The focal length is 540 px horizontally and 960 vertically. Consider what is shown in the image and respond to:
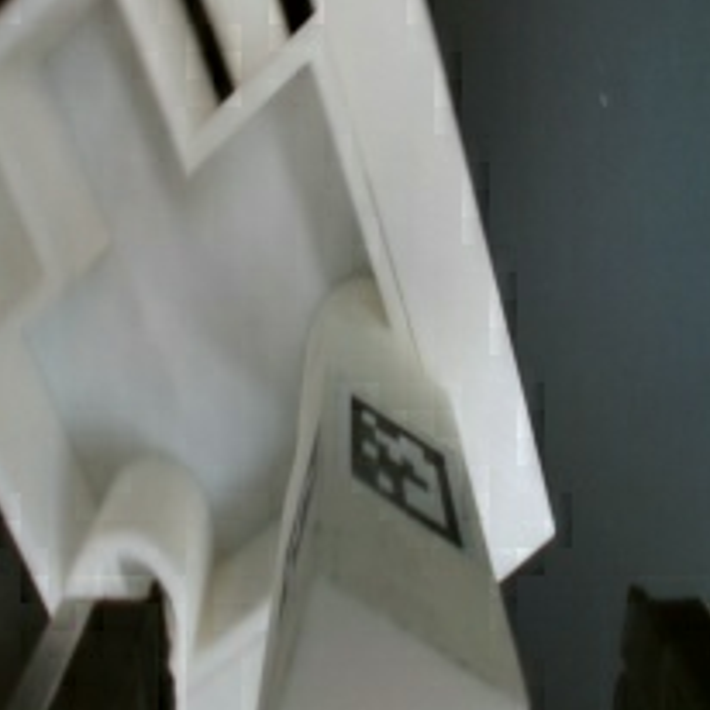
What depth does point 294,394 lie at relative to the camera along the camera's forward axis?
0.529 feet

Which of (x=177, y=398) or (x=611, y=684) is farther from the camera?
(x=611, y=684)

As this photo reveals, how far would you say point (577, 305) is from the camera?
0.161 meters

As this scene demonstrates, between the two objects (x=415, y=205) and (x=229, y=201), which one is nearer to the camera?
(x=415, y=205)

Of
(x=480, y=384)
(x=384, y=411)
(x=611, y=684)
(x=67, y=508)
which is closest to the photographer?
(x=384, y=411)

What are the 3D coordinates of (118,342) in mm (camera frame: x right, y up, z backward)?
(-67, 2, -156)

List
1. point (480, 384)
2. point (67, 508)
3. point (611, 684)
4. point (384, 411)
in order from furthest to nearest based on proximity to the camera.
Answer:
1. point (611, 684)
2. point (67, 508)
3. point (480, 384)
4. point (384, 411)

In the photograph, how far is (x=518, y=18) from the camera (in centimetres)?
14.5

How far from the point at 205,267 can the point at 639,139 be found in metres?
0.123

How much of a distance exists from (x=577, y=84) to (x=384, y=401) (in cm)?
8.1

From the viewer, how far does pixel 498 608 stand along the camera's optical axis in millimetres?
85

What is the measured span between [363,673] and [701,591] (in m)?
0.160

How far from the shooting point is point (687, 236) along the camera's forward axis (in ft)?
0.519

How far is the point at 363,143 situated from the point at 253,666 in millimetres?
84

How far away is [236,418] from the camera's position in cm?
16.2

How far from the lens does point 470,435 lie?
13.5cm

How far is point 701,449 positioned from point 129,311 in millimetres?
175

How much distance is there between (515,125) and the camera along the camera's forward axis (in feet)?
0.493

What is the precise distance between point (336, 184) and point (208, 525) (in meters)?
0.070

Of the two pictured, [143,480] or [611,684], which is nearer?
[143,480]

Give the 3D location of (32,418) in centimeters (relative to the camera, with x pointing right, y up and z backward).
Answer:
(-8.8, -1.0, -15.0)

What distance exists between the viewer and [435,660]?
72 mm

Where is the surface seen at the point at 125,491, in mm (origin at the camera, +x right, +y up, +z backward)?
(-64, -21, -154)
